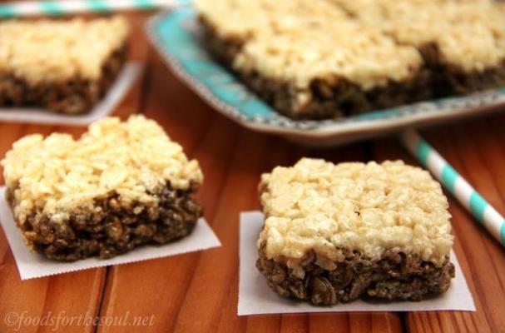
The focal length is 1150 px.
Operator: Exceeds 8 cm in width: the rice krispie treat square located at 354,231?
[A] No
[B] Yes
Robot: [A] No
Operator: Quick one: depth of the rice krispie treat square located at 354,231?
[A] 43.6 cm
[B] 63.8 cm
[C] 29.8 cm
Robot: [C] 29.8 cm
